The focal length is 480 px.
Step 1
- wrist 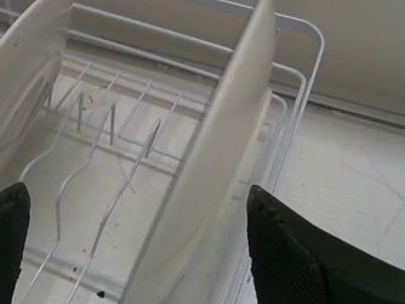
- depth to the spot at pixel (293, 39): 42.0 cm
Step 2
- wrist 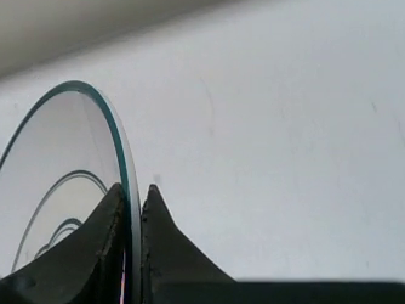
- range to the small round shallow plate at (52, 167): 19.8 cm
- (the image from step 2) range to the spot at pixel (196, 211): 43.8 cm
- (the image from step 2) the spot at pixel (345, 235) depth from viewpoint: 40.1 cm
